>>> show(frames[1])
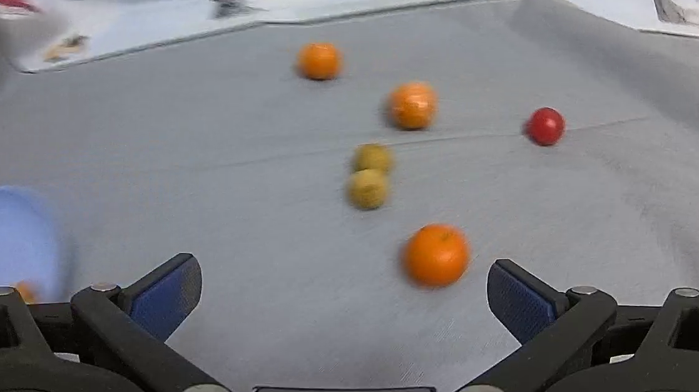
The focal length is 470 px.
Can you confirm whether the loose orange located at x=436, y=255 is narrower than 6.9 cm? yes
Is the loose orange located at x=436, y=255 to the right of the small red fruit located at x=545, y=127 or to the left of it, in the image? left
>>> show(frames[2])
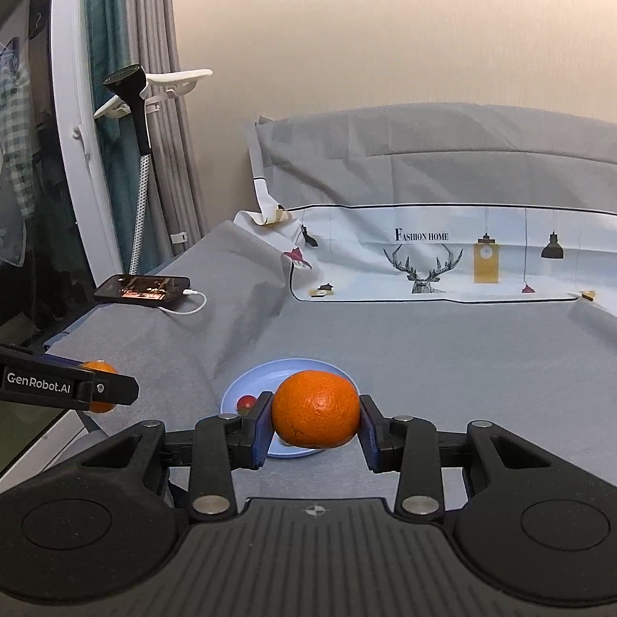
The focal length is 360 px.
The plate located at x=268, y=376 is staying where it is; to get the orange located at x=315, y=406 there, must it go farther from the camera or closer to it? farther
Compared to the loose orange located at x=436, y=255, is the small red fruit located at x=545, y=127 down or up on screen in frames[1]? up
